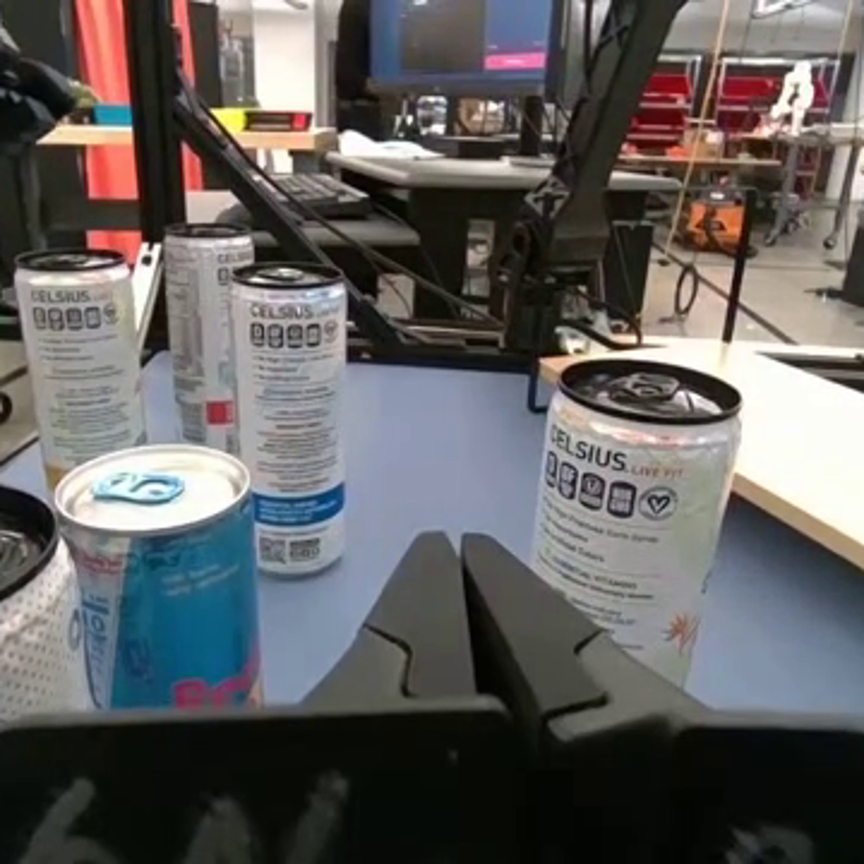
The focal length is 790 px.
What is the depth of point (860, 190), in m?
4.34
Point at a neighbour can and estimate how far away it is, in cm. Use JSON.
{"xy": [289, 301], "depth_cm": 35.8}
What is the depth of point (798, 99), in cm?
410.0
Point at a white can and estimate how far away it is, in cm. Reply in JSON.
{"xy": [75, 279], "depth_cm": 39.8}
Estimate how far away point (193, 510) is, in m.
0.20
